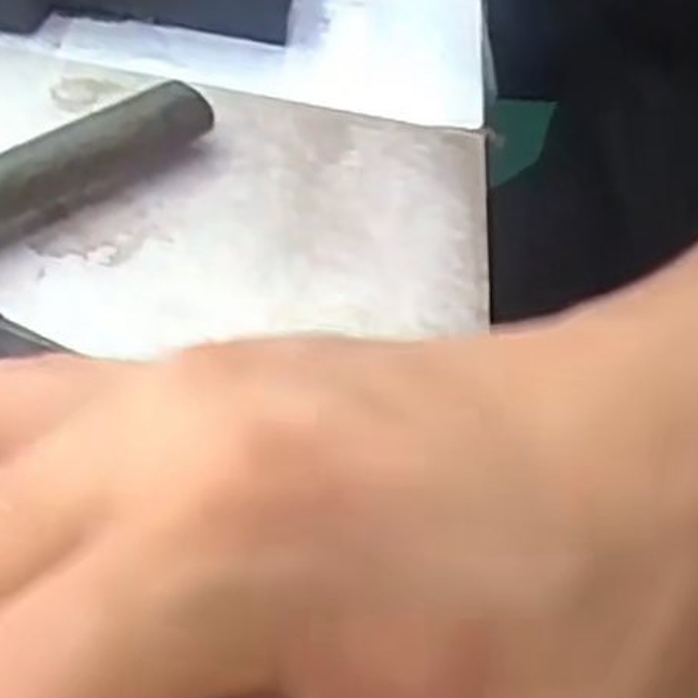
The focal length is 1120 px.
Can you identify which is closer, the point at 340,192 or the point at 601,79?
the point at 340,192

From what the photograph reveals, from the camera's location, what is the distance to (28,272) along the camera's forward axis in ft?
1.09

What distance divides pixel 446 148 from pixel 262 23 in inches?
3.48

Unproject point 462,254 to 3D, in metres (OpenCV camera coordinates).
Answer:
(0.036, -0.030, 0.352)

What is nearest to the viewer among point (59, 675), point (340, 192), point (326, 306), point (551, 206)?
point (59, 675)

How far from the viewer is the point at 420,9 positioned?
0.46 meters

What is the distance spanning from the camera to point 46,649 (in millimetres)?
133

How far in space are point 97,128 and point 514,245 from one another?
2.088 feet

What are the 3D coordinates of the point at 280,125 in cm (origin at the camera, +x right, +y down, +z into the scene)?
(-2.4, -7.8, 38.8)

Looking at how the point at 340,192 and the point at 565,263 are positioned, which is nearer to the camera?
the point at 340,192

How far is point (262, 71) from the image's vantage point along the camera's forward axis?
0.42 metres

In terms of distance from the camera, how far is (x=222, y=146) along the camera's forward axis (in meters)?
0.38

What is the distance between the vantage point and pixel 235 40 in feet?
1.38

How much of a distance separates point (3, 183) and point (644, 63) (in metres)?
0.58

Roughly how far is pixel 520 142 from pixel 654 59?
0.396 ft

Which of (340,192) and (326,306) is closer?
(326,306)

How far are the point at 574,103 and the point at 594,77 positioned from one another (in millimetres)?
28

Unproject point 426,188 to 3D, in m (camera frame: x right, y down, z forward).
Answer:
(0.026, -0.054, 0.373)

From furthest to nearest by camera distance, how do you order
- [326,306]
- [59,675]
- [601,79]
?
[601,79], [326,306], [59,675]

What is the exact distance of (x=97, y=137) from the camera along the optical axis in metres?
0.34

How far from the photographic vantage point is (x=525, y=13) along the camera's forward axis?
0.73m

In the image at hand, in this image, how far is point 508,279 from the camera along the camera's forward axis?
965mm

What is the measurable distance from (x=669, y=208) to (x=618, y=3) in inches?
8.87
